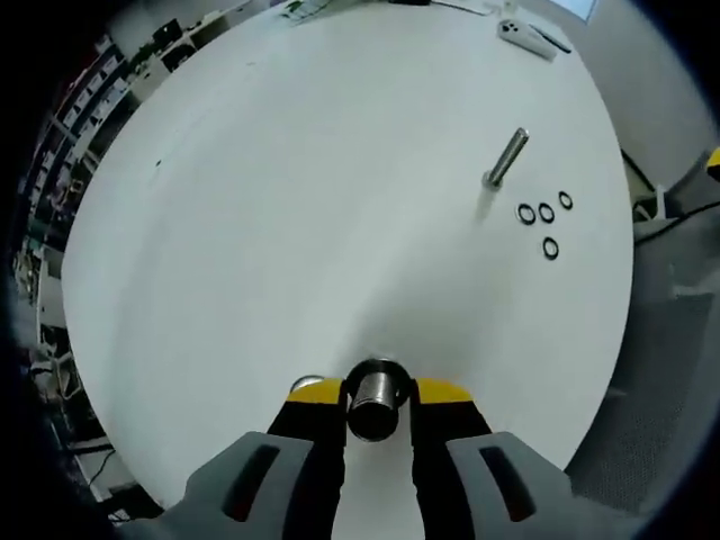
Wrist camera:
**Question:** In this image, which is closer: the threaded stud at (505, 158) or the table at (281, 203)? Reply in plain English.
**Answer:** Closer: the threaded stud

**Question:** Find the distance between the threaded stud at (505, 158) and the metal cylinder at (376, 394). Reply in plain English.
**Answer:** Roughly 16.1 centimeters.

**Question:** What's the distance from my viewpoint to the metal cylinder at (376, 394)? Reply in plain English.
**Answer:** That's 8.5 centimeters.

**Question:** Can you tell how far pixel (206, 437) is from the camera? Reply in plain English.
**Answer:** About 13.3 centimeters from the camera.

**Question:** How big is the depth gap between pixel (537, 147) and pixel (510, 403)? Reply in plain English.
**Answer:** Pixel (537, 147) is 4.3 centimeters farther back.

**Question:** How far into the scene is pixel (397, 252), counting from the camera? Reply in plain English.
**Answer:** Roughly 15.8 centimeters from the viewpoint.

